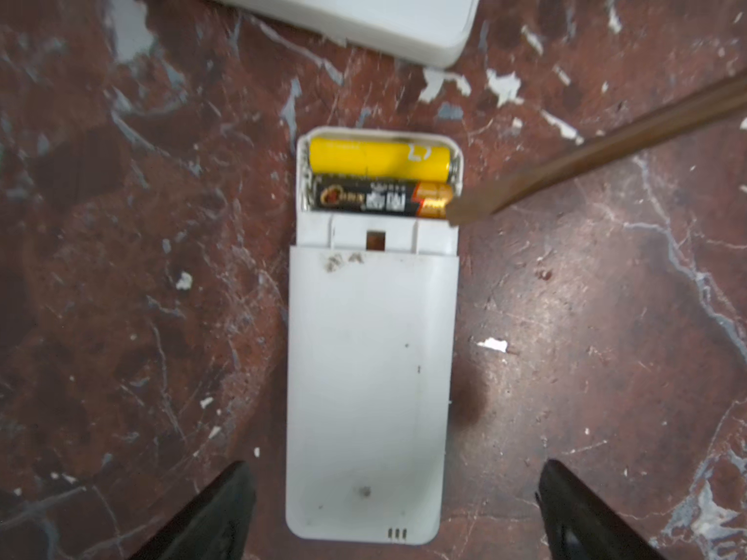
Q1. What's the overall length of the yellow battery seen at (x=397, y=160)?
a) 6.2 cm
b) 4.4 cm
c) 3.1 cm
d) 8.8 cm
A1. b

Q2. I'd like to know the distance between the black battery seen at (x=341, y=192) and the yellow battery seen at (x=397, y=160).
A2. 1.9 cm

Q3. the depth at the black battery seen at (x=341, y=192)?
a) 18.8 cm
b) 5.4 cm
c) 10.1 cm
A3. c

